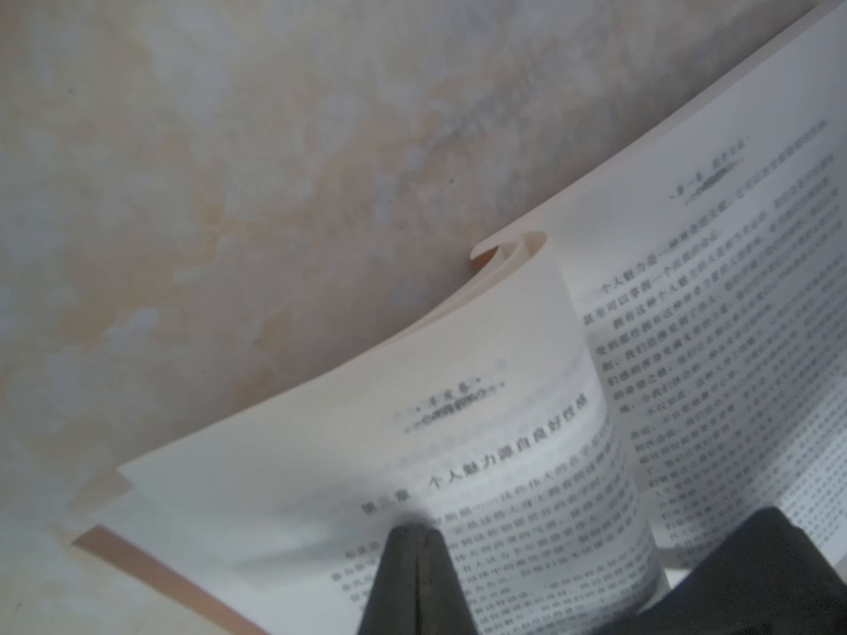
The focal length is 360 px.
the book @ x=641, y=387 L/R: right
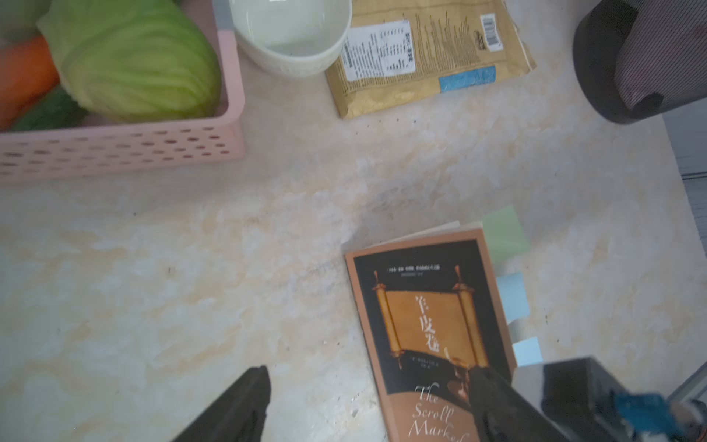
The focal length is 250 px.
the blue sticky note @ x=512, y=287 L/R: right
